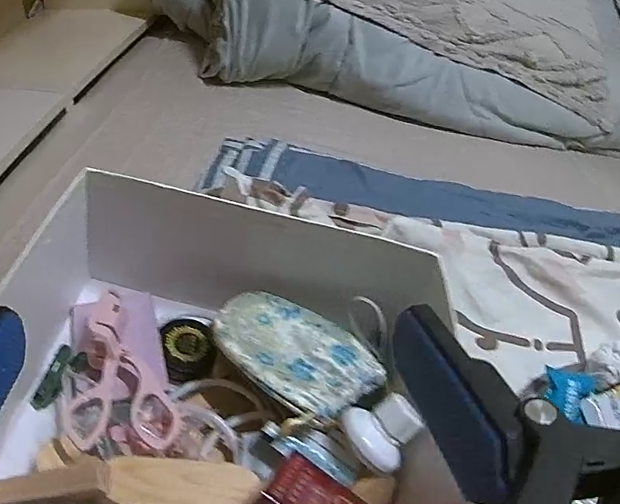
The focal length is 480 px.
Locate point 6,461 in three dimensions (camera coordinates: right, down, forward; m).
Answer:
(-0.173, 0.137, 0.230)

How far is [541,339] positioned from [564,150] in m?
0.422

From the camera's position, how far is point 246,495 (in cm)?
22.2

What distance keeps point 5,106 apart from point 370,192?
1.431ft

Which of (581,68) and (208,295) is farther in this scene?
(581,68)

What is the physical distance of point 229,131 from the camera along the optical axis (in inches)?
22.06

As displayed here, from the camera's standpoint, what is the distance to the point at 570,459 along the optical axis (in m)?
0.068

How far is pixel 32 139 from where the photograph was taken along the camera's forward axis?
44.8cm

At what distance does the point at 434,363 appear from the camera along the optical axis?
0.332 ft

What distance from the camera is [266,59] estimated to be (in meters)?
0.615

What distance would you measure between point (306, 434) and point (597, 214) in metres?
0.491

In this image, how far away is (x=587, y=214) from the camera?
53.6 cm

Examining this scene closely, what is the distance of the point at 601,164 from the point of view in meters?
0.695

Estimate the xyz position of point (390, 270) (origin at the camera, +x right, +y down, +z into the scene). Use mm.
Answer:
(55, 13, 324)

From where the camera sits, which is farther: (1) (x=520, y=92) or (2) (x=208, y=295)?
(1) (x=520, y=92)

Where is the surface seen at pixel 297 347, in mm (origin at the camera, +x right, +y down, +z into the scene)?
(-7, 59, 295)

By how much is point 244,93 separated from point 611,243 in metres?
0.524

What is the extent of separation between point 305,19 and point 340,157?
0.672 feet

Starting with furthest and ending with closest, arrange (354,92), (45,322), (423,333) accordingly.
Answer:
(354,92) > (45,322) > (423,333)

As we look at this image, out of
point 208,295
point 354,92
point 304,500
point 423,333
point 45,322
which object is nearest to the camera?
point 423,333

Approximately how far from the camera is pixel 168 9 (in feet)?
2.148

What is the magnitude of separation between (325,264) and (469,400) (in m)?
0.238

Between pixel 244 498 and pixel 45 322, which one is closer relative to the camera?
pixel 244 498
